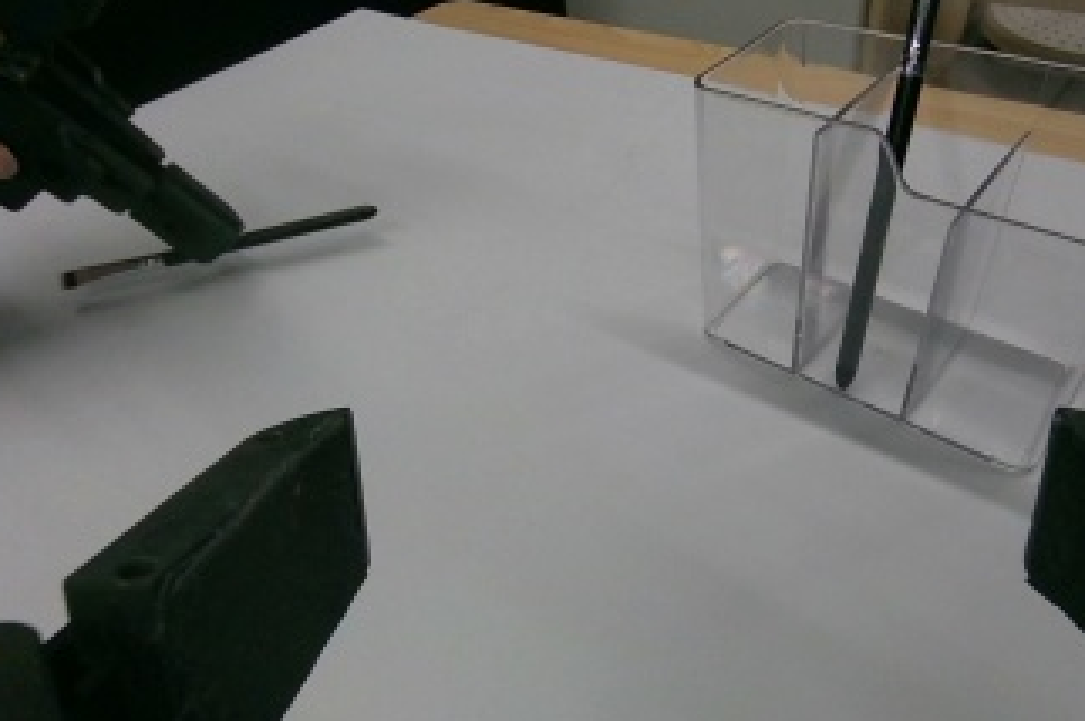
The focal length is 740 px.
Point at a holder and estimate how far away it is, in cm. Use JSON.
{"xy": [1032, 186], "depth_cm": 23.0}
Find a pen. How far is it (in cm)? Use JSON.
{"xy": [854, 345], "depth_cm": 23.9}
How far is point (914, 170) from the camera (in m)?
0.25
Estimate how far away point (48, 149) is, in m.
0.27
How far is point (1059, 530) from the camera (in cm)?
8.8
